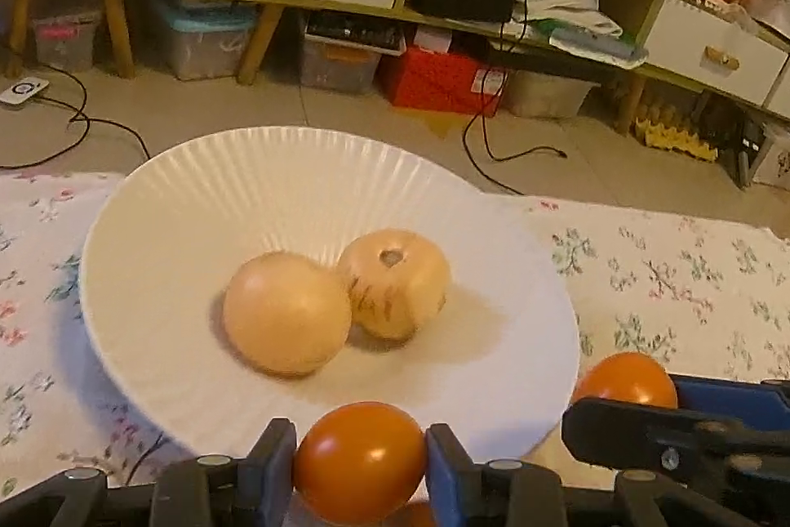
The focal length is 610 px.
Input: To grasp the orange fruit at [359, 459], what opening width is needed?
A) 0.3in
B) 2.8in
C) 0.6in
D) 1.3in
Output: D)
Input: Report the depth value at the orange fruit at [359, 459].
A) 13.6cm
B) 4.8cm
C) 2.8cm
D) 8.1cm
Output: A)
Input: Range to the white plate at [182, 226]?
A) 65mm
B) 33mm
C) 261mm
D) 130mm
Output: C)
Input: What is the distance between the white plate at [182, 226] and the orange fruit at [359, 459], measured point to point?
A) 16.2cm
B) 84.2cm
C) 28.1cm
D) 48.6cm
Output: A)
